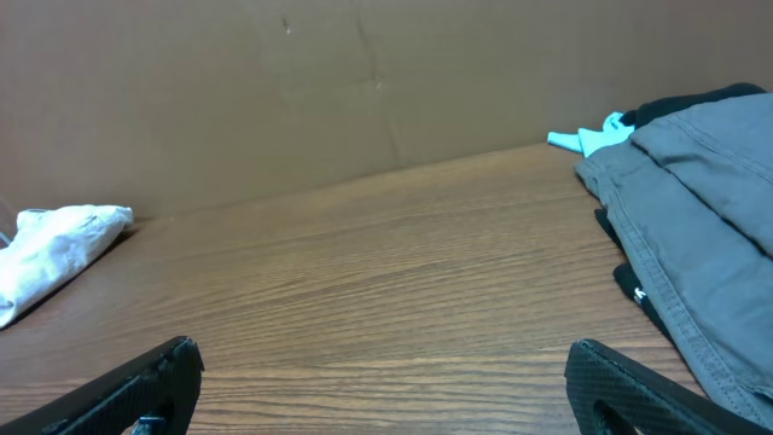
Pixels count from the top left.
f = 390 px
How far is the pale grey cloth at (x=698, y=261) displaced sideways from the gripper fingers?
[A] right 22.3 centimetres
[B] left 22.3 centimetres
-> A
What's the range from the camera to the pale grey cloth at (x=698, y=261)?
[A] 27.5 centimetres
[B] 47.1 centimetres
[C] 16.1 centimetres
-> A
